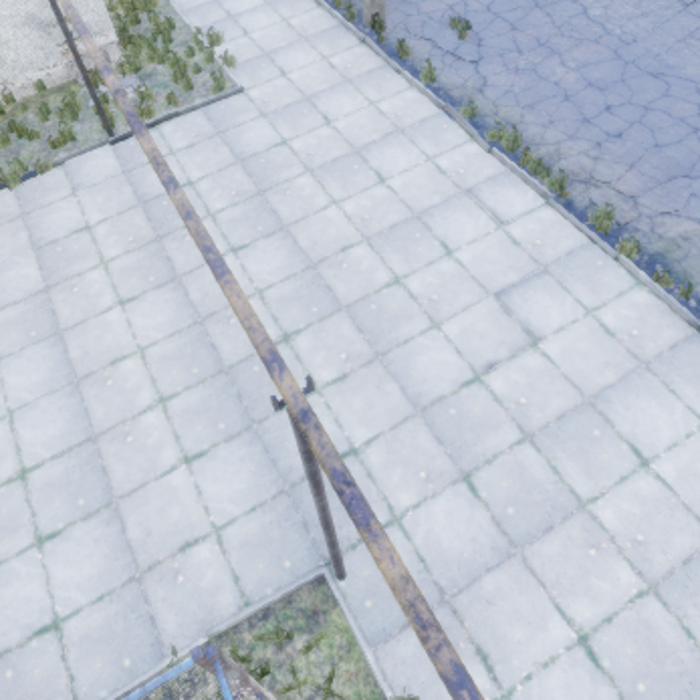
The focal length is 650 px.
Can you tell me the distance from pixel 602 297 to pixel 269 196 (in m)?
5.74

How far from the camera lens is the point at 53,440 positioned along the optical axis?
9111mm

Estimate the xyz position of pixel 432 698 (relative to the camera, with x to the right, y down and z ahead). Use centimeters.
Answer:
(82, 348, 749)

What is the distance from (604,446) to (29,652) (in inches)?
285

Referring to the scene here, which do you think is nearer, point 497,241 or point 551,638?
point 551,638

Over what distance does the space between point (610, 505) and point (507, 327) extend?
2.61m

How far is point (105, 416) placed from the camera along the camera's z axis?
9.28m

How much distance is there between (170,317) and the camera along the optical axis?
397 inches

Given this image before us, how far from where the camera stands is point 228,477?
8762 millimetres

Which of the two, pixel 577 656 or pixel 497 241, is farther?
pixel 497 241

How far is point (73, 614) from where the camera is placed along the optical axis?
26.4ft

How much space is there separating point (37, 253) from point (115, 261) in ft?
4.98

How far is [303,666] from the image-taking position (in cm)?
768

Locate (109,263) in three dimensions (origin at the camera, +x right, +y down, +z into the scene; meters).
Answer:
(-4.11, -1.51, 10.72)

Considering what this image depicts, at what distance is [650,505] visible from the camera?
8337 mm

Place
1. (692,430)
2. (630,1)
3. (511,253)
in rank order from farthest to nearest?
(630,1) > (511,253) > (692,430)

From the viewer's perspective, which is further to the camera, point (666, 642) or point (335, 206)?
point (335, 206)

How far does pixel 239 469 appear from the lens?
8.81m

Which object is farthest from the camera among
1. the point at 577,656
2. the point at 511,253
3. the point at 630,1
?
the point at 630,1

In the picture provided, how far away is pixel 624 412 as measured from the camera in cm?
893

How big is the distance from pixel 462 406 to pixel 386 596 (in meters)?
2.54

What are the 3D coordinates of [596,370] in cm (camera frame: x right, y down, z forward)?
(334, 19, 924)

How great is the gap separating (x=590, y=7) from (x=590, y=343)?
8.98 metres
